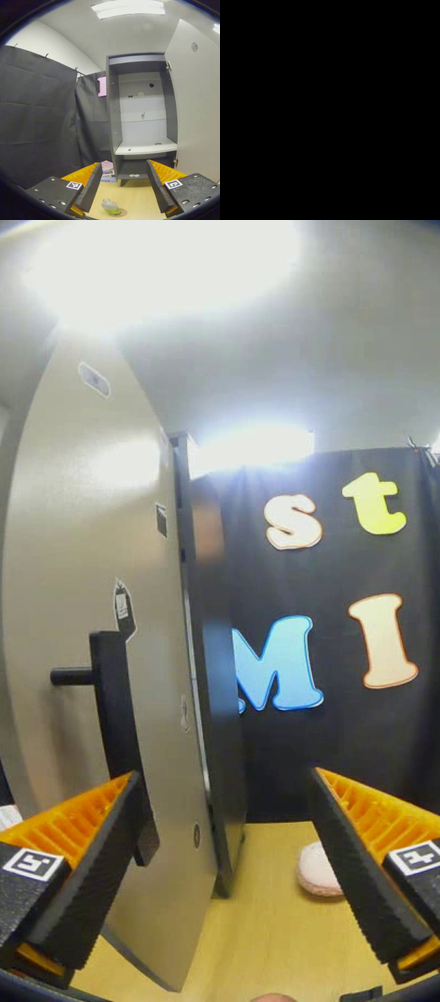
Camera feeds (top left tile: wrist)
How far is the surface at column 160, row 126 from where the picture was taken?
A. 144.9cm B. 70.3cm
B
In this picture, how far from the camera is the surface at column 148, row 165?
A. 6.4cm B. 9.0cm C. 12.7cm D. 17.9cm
C
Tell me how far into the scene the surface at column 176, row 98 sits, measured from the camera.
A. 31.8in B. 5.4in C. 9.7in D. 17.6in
D
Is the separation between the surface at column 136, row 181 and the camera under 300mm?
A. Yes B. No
B
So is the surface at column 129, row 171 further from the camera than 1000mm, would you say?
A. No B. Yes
A
